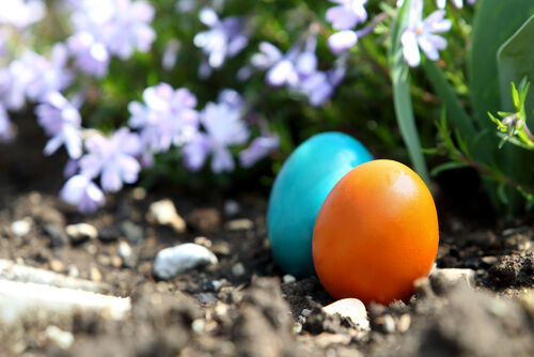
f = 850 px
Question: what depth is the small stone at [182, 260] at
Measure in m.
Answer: ~0.326 meters.

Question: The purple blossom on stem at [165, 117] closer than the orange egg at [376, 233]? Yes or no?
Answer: No.

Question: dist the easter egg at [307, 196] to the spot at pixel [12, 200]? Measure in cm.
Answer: ~17.5 centimeters.

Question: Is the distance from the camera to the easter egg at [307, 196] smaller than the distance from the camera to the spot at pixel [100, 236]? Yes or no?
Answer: Yes.

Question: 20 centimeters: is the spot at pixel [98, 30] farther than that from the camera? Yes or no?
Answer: Yes.

